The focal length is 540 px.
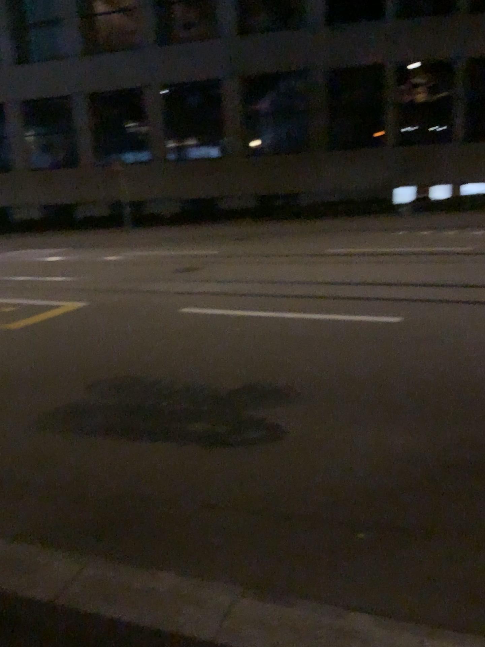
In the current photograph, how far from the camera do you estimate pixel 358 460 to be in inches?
130

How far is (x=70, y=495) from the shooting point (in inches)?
125

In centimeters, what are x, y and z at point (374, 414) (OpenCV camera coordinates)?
(95, 70, 389)

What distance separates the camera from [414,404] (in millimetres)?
3990

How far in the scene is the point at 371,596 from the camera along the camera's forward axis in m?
2.24

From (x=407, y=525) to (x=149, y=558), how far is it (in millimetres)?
1263

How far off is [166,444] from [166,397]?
2.76 feet

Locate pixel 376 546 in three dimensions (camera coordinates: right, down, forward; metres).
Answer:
(0.64, 1.08, 2.56)

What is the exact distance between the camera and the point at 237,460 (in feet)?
11.3

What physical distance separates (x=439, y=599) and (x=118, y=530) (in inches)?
61.2

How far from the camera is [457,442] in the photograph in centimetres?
339

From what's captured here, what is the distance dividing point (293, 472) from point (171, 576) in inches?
42.3

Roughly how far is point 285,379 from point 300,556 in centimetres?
223

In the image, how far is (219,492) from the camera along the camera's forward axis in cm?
309

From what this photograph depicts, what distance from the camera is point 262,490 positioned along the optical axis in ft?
10.1

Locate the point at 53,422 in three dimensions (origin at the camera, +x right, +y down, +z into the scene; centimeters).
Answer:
(-145, 81, 418)

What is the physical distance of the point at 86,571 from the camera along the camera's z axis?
2.43 m
